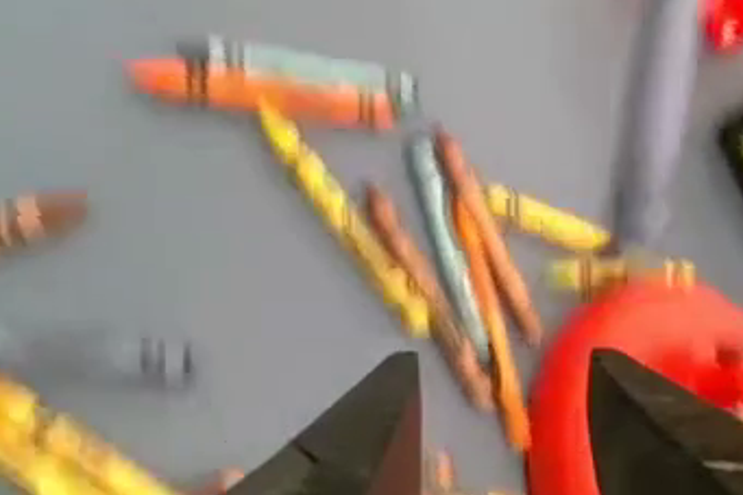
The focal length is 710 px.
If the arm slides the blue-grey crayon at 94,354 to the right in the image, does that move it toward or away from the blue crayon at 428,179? toward
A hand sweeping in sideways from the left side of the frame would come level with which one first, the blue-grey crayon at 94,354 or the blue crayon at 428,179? the blue-grey crayon
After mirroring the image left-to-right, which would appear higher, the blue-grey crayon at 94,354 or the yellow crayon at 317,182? the yellow crayon
